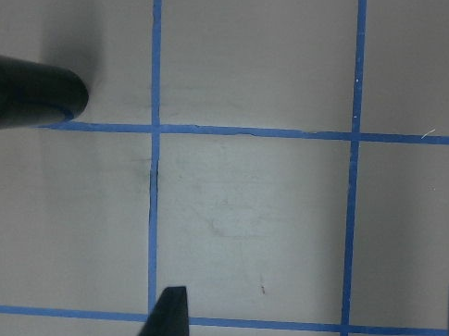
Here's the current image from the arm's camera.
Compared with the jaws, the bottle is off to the left.
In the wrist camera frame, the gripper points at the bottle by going up.
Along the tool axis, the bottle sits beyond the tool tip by 24.7 centimetres.
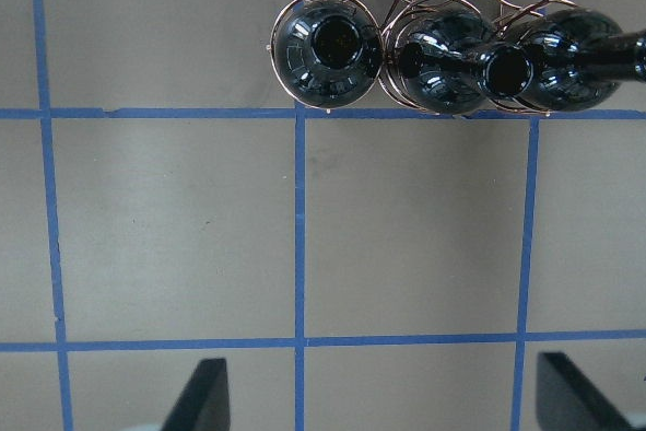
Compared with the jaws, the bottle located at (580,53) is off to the right.
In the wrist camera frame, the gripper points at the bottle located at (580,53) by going up.
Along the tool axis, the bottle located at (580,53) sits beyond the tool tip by 17.6 centimetres.
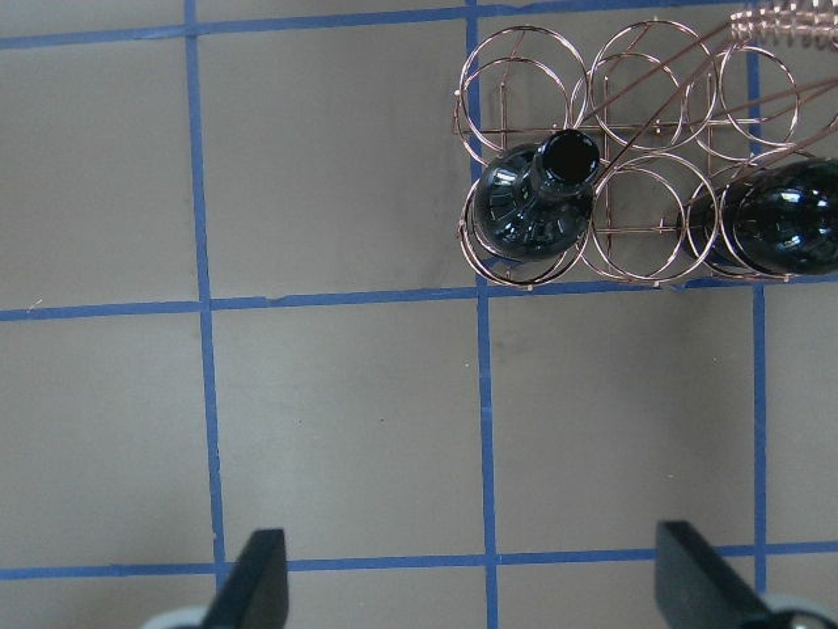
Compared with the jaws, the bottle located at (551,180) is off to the right.
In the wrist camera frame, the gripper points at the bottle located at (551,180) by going up.
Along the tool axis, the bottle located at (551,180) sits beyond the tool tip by 12.1 centimetres.
